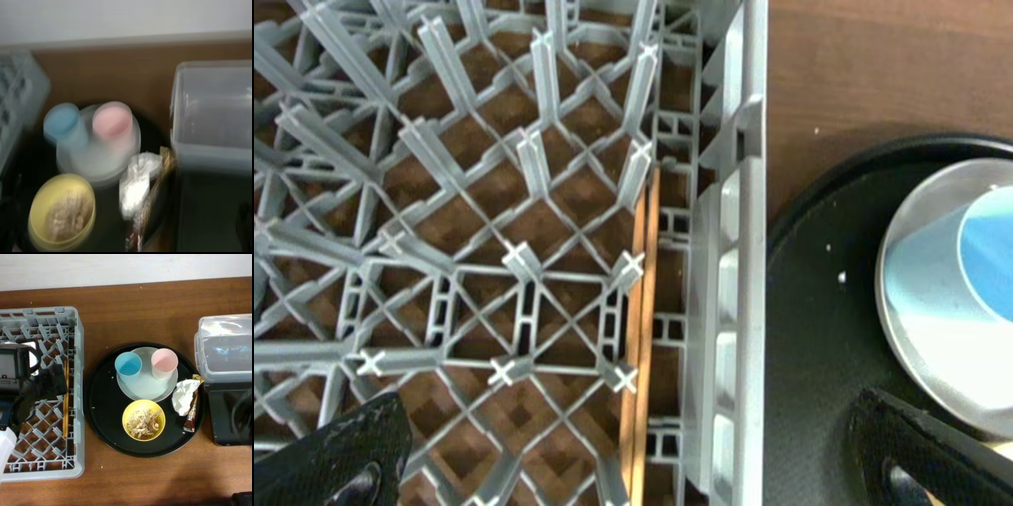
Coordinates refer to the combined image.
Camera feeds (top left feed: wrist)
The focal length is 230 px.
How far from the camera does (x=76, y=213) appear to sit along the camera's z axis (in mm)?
415

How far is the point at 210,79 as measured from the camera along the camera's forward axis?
0.465 m

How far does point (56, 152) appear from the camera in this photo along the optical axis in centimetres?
51.5

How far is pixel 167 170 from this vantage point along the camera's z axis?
1.402ft

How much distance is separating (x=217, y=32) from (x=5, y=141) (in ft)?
2.003

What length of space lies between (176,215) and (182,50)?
1.412 ft

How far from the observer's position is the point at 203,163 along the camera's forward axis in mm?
410

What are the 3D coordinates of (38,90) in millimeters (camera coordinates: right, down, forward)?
(-230, -95, 595)

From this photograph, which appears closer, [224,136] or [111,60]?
[224,136]

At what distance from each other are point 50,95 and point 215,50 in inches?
18.10

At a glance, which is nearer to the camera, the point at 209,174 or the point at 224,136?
the point at 209,174

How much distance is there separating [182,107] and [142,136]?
11.2cm

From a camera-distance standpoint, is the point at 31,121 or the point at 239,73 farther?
the point at 31,121

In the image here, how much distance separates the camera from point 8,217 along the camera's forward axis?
3.39 inches

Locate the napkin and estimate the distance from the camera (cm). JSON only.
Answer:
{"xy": [135, 174], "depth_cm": 40.7}

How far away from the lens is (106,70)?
634mm

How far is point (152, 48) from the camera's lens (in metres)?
0.647

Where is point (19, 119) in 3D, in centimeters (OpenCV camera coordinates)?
(-25.2, -1.6, 53.4)
